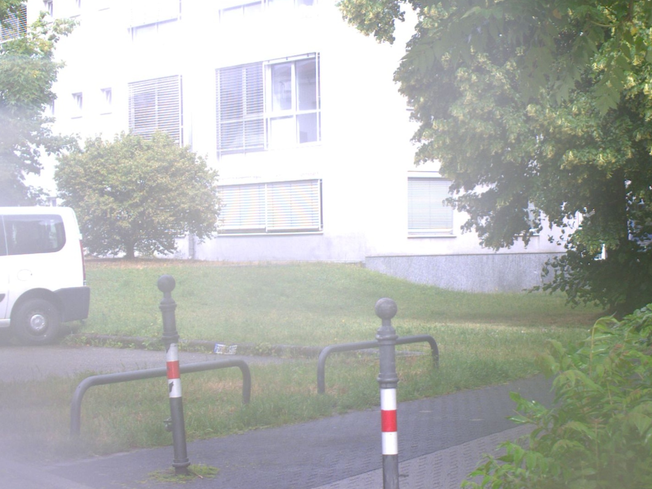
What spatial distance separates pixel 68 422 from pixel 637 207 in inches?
569

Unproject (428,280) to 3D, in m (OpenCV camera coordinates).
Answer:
(2.46, 0.85, 38.06)

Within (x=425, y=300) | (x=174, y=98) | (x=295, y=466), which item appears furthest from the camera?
(x=174, y=98)

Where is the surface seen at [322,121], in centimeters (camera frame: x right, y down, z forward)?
(-10, -318, 4106)

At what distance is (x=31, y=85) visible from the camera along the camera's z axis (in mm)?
28210

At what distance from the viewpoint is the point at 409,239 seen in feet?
124

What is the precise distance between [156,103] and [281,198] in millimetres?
6565

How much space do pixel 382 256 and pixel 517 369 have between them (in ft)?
74.7

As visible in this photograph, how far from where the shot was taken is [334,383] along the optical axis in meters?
12.5

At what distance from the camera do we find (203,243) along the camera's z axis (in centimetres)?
4316

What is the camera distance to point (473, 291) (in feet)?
113

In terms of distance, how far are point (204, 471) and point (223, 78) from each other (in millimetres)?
34031

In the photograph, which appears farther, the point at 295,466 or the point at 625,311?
the point at 625,311

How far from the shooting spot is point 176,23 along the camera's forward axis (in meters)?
44.1

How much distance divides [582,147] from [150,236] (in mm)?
19468

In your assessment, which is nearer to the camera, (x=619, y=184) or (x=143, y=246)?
(x=619, y=184)

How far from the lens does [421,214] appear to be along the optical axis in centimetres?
3792

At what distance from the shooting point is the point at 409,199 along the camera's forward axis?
37798 millimetres

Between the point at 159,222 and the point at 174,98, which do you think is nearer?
the point at 159,222

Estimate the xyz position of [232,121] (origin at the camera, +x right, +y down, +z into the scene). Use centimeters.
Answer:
(-249, -326, 4201)

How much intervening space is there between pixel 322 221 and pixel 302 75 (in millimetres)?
4113

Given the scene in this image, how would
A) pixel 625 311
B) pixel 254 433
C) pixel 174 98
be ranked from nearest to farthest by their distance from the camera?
1. pixel 254 433
2. pixel 625 311
3. pixel 174 98

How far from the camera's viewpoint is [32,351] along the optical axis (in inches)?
812
